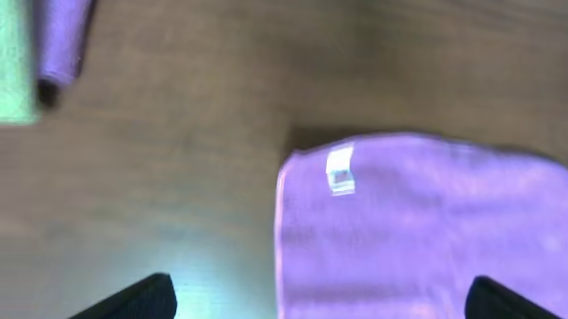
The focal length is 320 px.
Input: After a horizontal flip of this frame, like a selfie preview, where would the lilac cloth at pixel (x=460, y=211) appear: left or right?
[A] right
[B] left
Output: B
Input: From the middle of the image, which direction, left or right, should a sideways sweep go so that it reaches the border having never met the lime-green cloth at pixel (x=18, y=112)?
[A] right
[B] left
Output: A
